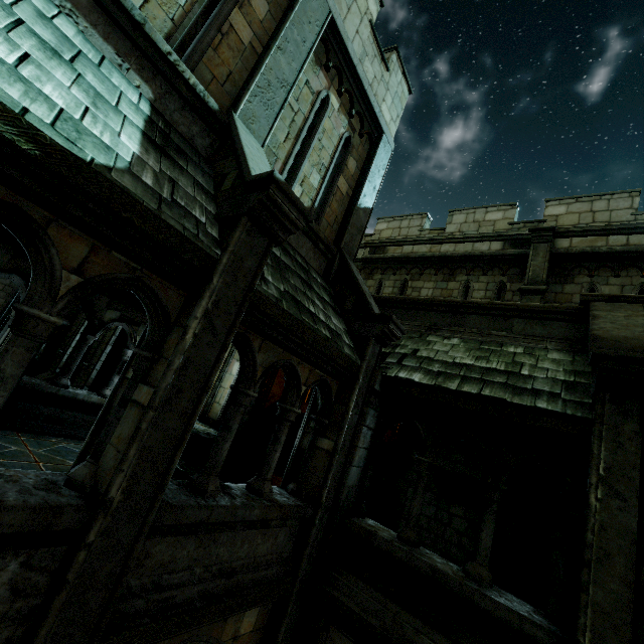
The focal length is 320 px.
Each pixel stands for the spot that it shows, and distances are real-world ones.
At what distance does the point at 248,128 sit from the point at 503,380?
5472 millimetres

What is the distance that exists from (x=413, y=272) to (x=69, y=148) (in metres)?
11.1

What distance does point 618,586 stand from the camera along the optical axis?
3.27 metres

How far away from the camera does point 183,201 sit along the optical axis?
3168 millimetres

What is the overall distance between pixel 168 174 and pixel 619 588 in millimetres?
6148

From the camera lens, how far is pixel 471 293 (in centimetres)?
1050

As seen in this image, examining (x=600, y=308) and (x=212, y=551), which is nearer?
(x=212, y=551)

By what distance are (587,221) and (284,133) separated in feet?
30.0

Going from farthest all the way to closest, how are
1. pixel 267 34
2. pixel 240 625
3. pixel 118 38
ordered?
pixel 267 34
pixel 240 625
pixel 118 38

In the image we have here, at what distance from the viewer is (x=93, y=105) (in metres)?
2.69

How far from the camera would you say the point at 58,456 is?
5957mm

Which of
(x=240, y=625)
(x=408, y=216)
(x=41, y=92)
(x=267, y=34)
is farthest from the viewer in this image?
(x=408, y=216)

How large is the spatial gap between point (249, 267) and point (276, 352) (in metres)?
1.38

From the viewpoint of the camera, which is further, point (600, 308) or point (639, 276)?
point (639, 276)

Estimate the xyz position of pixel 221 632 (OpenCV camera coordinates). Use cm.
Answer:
(-123, 380, 394)

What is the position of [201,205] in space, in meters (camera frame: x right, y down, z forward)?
(-1.29, -1.25, 3.46)

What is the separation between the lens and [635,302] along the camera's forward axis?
529 cm

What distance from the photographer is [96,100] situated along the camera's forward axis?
109 inches

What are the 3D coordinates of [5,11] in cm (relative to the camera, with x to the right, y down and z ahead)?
(-232, -227, 236)

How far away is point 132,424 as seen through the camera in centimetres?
281

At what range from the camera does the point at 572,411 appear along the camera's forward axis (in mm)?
4230

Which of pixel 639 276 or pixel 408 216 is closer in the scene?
pixel 639 276

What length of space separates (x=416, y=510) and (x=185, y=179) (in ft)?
18.1
